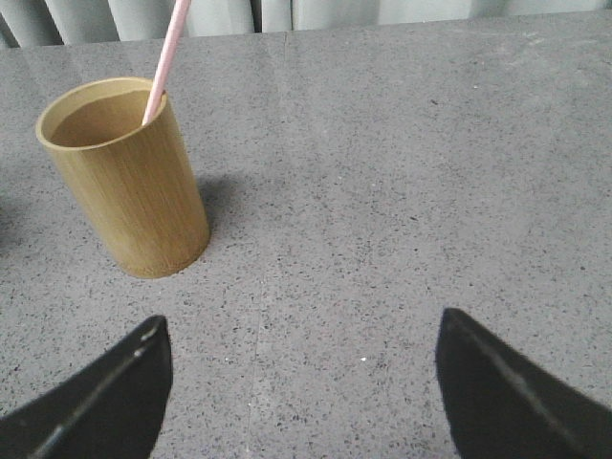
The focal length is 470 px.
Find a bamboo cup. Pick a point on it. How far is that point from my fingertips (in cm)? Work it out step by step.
Where the fingertips would meet: pixel (315, 347), depth ≈ 11.7 cm
Bamboo cup: pixel (126, 169), depth ≈ 28.5 cm
Ahead = object depth − fingertip depth = 28.5 − 11.7 = 16.8 cm
Right of the fingertips ≈ -10.9 cm
Down from the fingertips ≈ -6.1 cm
Straight-line distance = √(ahead² + right² + down²) = √(16.8² + (-10.9)² + (-6.1)²) = 20.9 cm
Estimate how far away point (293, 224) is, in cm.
39.3
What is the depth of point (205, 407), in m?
0.292
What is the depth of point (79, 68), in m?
0.610
